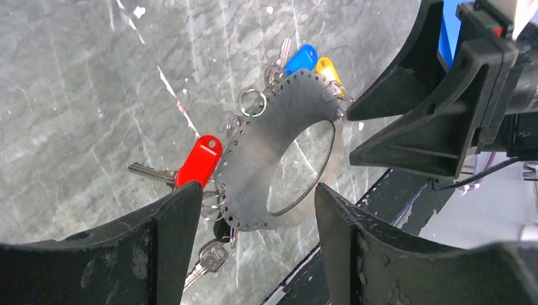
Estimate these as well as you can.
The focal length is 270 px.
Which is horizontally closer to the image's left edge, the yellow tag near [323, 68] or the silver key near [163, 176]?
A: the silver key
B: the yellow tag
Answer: A
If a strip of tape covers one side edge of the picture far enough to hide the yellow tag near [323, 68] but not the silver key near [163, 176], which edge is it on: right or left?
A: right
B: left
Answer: A
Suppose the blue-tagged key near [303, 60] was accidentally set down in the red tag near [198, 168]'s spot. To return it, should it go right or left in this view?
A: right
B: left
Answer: A
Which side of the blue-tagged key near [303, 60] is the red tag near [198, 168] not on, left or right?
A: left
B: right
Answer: B
